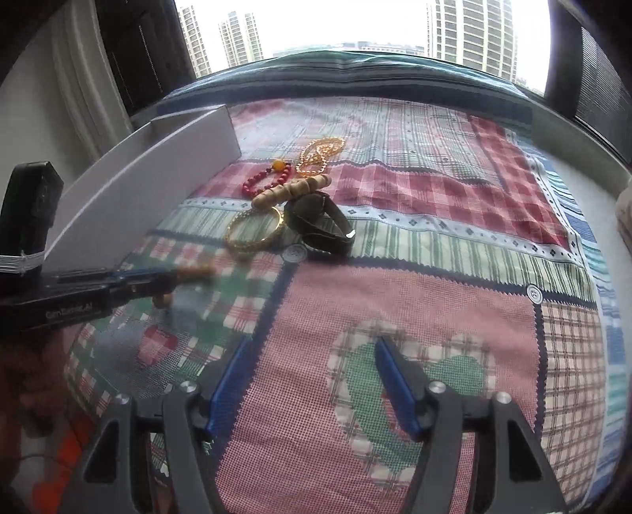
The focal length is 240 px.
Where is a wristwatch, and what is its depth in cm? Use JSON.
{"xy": [301, 213], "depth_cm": 21.8}
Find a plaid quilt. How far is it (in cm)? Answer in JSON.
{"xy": [468, 263], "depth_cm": 19.2}
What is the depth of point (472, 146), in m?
0.321
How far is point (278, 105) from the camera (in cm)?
48.4
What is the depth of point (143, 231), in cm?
27.5
